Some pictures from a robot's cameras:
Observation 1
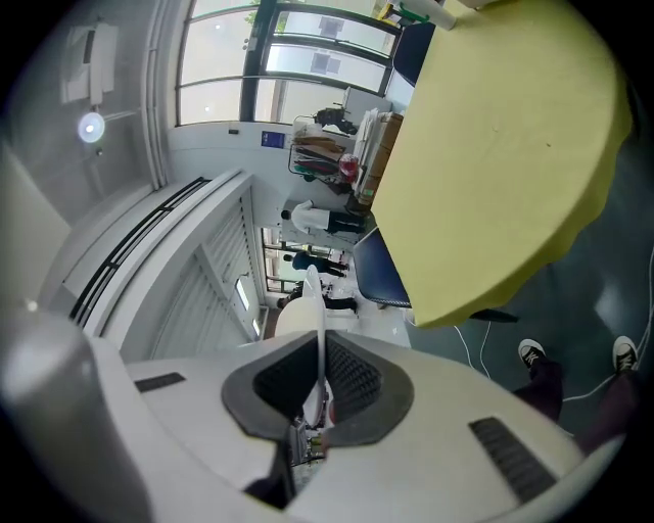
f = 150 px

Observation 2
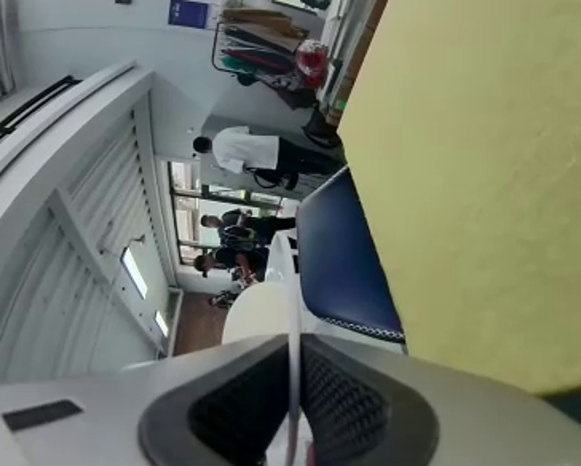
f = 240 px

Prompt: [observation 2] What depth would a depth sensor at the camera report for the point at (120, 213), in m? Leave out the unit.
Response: 3.10

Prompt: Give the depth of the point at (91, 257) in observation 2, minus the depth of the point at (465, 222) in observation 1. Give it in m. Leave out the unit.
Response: 1.90

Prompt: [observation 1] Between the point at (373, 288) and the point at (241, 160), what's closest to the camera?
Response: point at (373, 288)

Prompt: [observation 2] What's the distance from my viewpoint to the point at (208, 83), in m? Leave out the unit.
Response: 2.68

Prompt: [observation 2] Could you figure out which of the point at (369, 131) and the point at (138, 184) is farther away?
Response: point at (138, 184)

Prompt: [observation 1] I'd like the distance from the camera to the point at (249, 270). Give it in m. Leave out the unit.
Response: 4.64

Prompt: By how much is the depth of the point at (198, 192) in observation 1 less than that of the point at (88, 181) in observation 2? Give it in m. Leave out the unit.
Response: 0.31

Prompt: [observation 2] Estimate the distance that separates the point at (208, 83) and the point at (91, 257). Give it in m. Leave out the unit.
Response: 2.45

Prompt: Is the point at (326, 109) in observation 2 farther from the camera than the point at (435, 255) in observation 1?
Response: yep

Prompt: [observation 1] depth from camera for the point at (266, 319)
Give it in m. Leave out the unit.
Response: 5.32

